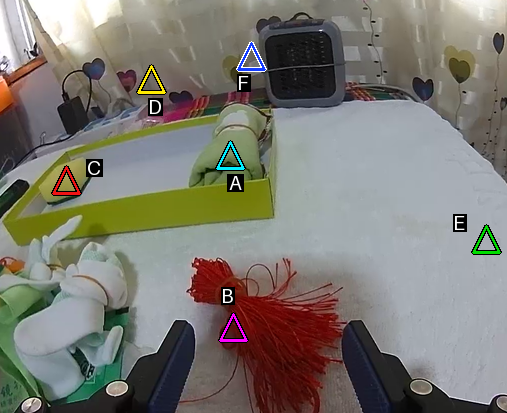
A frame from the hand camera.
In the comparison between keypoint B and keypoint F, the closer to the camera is keypoint B.
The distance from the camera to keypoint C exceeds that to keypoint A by 0.069 metres.
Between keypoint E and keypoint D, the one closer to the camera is keypoint E.
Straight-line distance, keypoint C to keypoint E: 0.391 metres.
